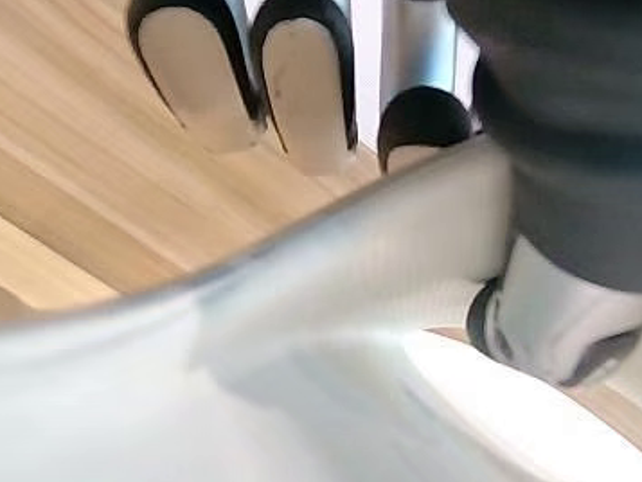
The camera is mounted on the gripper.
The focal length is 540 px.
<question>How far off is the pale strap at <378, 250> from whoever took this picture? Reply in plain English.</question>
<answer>88 mm, roughly.</answer>
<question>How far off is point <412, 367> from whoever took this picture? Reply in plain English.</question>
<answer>153 mm, roughly.</answer>
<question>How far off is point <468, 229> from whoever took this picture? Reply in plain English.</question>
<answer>78 mm, roughly.</answer>
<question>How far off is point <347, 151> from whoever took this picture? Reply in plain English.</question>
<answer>107 mm, roughly.</answer>
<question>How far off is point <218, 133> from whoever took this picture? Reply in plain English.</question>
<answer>104 mm, roughly.</answer>
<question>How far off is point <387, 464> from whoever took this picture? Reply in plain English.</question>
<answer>156 mm, roughly.</answer>
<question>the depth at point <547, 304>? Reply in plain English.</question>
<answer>The camera is 74 mm from point <547, 304>.</answer>
